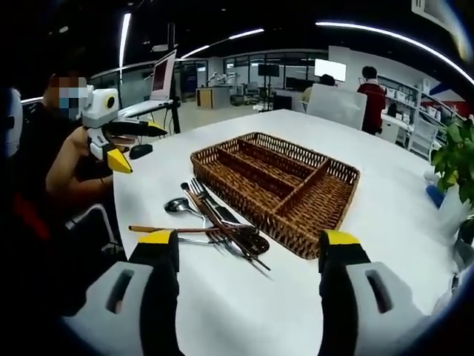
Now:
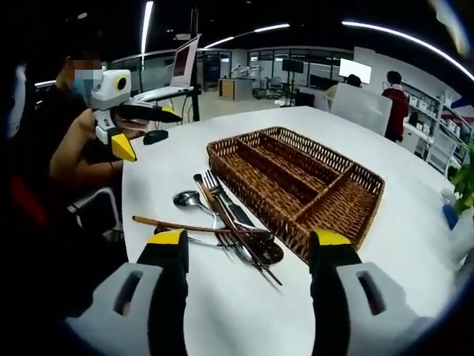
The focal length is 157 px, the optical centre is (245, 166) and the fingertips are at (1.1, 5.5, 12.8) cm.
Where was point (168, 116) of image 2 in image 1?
[154, 131]
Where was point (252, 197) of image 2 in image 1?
[235, 198]
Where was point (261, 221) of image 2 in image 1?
[245, 218]
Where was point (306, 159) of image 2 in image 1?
[282, 159]
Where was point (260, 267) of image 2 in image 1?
[249, 258]
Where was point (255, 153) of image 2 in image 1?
[235, 159]
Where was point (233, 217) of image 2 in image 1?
[220, 217]
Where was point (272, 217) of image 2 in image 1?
[255, 213]
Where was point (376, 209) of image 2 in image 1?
[352, 197]
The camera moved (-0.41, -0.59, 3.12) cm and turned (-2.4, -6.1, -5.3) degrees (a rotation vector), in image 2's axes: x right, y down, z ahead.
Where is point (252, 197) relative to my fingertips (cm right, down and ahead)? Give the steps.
In image 1: (235, 198)
Lens distortion: small
Corrected for the turn = (235, 198) rotated by (2.4, 6.1, 5.3) degrees = (249, 191)
Disparity in y = 191 - 197 = -6 px, too small to triangulate
Depth ≈ 24.4 cm
Right of the camera = (x - centre x) × depth / focal length = (252 - 245) × 24.4 / 157 = 1.1 cm
Down from the camera = (y - centre y) × depth / focal length = (197 - 166) × 24.4 / 157 = 4.8 cm
From the fingertips = (right, down, depth) - fingertips = (1.1, 4.8, 24.4) - (1.1, 5.5, 12.8) = (0.0, -0.7, 11.6) cm
Is that point where the fingertips would close? no
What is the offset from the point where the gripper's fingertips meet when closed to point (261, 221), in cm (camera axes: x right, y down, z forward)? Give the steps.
In image 1: (245, 218)
Lens distortion: small
Corrected for the turn = (245, 218) rotated by (2.4, 6.1, 5.3) degrees = (257, 212)
Disparity in y = 212 - 221 = -9 px, too small to triangulate
Depth ≈ 24.2 cm
Right of the camera ≈ 2.5 cm
Down from the camera ≈ 8.9 cm
From the fingertips = (right, down, depth) - fingertips = (2.5, 8.9, 24.2) - (1.1, 5.5, 12.8) = (1.4, 3.4, 11.4) cm
Is that point where the fingertips would close? no
